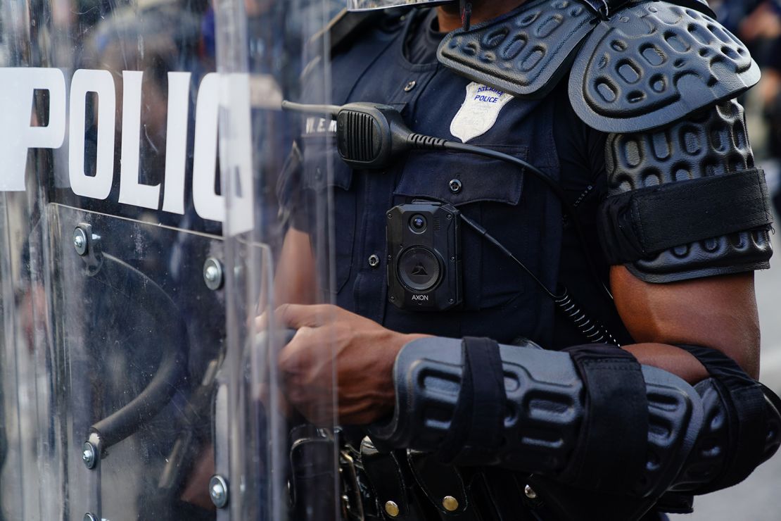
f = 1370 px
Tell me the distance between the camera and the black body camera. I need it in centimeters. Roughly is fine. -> 119 centimetres
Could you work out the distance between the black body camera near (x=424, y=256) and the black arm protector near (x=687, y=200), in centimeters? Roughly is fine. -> 23 centimetres
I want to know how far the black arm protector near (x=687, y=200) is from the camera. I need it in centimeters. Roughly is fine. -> 112 centimetres
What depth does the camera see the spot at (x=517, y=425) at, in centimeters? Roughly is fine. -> 106 centimetres
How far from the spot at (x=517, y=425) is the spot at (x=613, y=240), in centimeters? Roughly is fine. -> 19 centimetres
